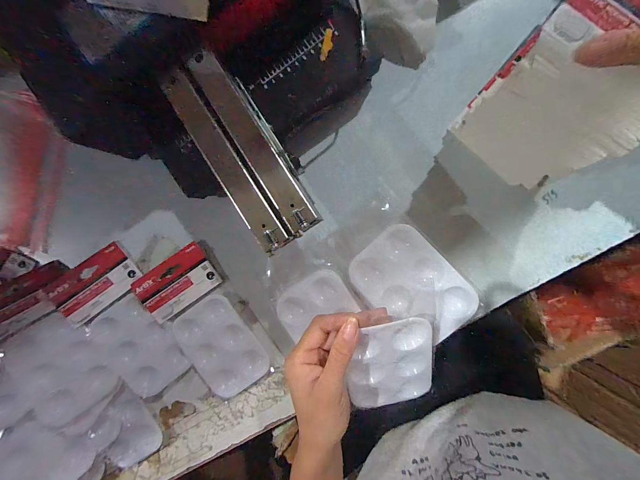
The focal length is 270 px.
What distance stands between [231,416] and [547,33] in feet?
1.647

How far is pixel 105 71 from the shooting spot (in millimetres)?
257

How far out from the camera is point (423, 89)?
320 mm

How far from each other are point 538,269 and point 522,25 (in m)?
0.274

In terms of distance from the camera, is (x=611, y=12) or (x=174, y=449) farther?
(x=174, y=449)

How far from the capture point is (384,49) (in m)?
0.309

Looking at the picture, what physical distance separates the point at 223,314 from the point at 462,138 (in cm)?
36.7

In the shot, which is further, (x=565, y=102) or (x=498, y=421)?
(x=498, y=421)

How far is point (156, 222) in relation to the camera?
0.359 m

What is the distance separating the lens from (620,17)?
18.0cm

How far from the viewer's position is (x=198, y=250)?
14.00 inches

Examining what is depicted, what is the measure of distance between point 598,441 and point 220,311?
1.238ft

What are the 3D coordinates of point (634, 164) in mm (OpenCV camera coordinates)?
(356, -86, 309)

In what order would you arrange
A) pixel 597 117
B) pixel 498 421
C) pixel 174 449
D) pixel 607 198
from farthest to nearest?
1. pixel 174 449
2. pixel 607 198
3. pixel 498 421
4. pixel 597 117

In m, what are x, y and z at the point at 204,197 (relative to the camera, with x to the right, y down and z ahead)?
(-0.145, -0.053, 0.341)

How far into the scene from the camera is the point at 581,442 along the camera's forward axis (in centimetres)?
21.0

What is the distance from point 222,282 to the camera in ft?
1.164

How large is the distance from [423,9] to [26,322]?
60.5cm

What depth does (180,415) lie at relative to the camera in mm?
373

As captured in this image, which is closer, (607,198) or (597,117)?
(597,117)

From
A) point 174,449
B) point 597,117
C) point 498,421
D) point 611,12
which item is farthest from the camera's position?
point 174,449

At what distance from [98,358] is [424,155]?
0.480 metres

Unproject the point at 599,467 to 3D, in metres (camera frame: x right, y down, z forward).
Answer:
(0.194, 0.158, 0.190)
